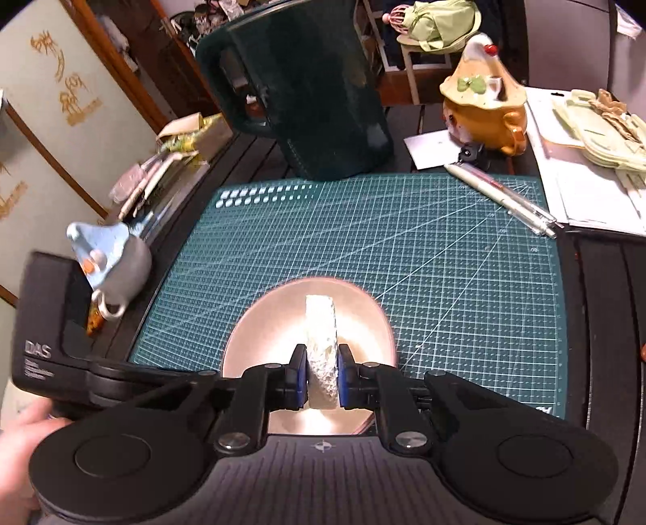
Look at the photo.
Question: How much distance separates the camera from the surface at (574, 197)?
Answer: 8.8 inches

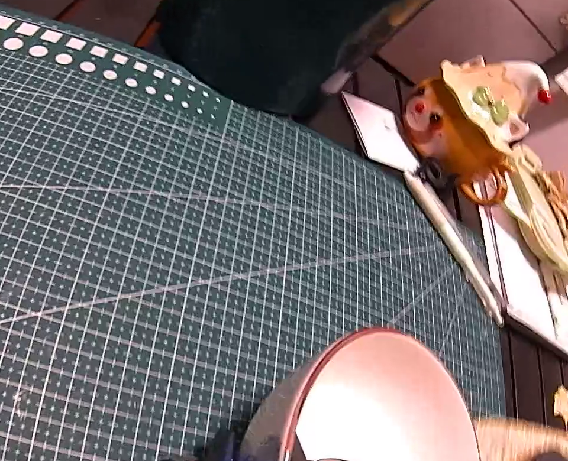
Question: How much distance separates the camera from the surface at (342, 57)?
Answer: 11.2 inches

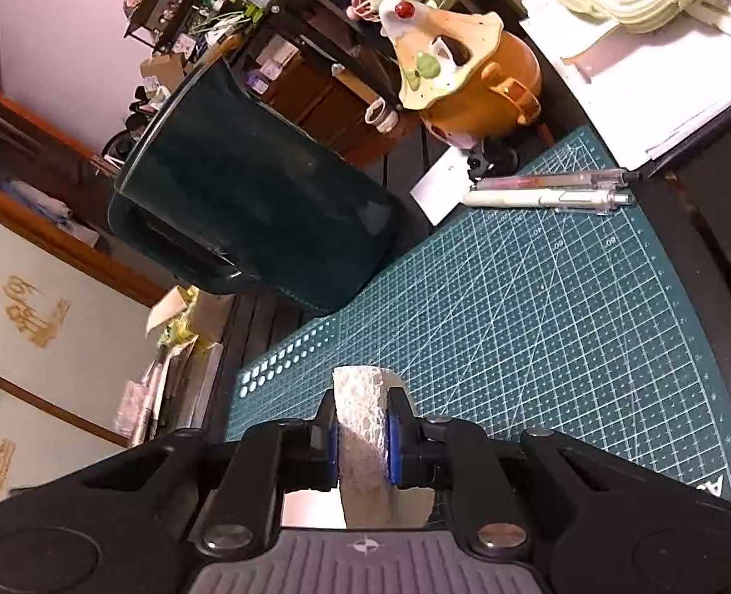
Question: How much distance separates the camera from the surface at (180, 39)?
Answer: 75.2 inches

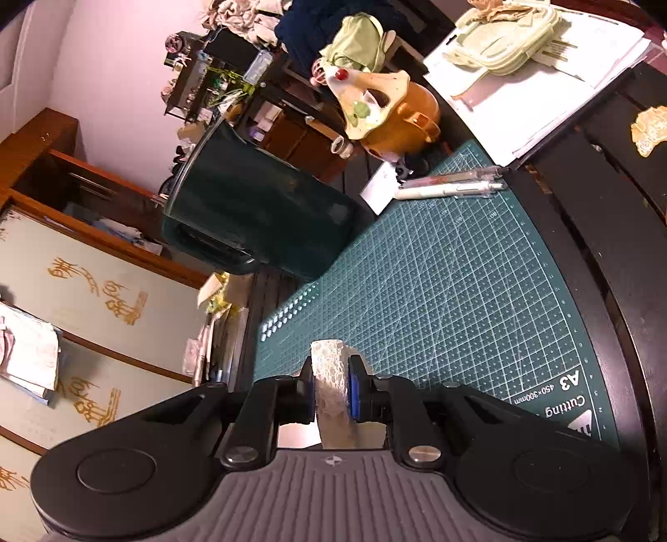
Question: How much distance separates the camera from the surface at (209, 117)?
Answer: 74.6 inches

